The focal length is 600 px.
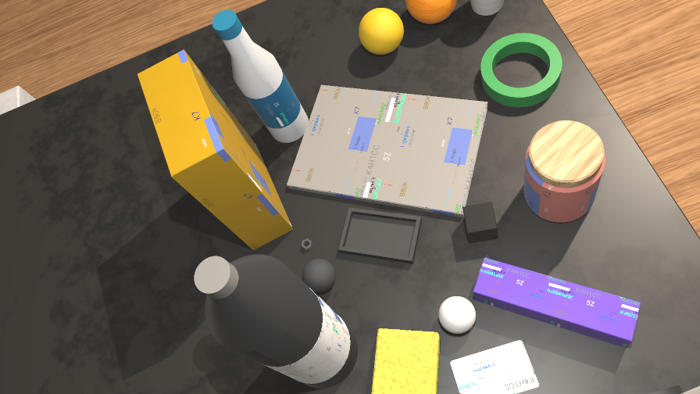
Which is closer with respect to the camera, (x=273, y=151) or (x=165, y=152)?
(x=165, y=152)

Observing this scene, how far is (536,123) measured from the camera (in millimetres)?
792

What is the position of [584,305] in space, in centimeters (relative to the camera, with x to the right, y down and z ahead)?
(25.5, 11.7, 64.7)

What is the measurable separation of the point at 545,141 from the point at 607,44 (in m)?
1.061

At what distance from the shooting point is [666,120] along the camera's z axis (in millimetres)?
1428

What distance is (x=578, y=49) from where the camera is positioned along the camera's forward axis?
156.8 centimetres

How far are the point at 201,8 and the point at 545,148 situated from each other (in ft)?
5.242

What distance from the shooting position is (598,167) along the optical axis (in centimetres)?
63.1

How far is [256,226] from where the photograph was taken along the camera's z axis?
765 mm

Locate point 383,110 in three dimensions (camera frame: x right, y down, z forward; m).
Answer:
(0.048, -0.123, 0.845)

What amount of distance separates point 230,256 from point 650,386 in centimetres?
53.1

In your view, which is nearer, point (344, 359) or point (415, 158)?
point (344, 359)

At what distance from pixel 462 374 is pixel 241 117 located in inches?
19.56

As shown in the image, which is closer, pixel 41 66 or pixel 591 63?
pixel 591 63

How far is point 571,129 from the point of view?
2.150 ft

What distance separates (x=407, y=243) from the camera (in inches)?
29.96

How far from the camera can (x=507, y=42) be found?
32.59 inches
